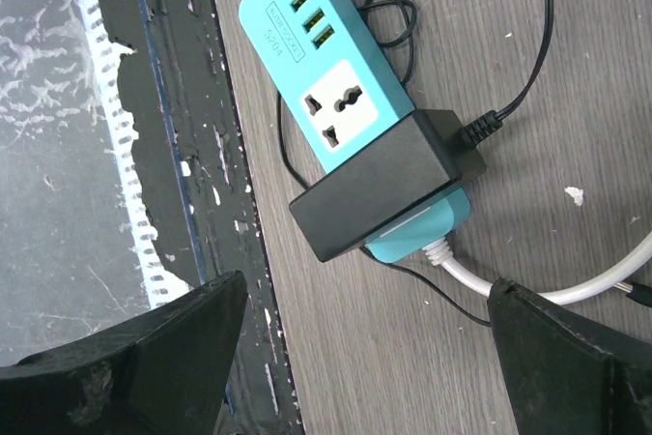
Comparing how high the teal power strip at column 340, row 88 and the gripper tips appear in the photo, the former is higher.
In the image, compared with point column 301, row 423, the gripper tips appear higher.
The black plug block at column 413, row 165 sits 46 millimetres from the gripper's fingertips.
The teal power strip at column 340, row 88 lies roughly 104 millimetres from the fingertips.
